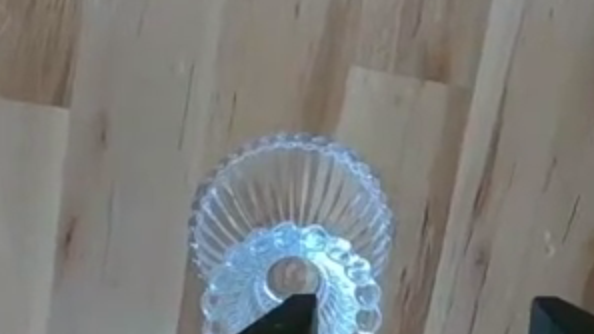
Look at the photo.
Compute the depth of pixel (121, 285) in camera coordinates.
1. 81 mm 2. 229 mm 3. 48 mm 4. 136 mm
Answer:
2
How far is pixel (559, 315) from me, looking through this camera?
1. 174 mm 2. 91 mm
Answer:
2
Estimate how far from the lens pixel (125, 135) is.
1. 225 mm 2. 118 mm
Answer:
1
